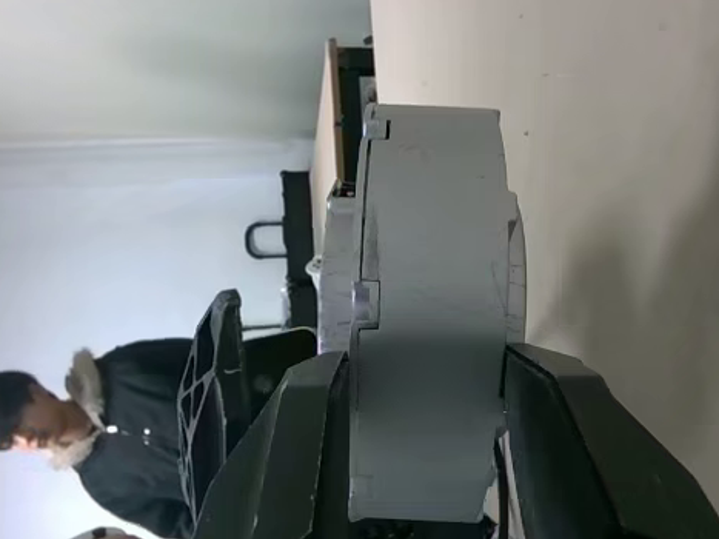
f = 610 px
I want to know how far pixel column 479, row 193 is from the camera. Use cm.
Roughly 10.7 centimeters from the viewpoint.
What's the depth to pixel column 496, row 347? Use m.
It's 0.097 meters away.
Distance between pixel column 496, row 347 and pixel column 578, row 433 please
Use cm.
Just about 2.8 centimeters.
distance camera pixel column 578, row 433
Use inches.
It's roughly 2.7 inches from the lens.
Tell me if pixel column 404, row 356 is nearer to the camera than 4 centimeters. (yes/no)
no
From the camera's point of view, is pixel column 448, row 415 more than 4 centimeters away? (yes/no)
yes
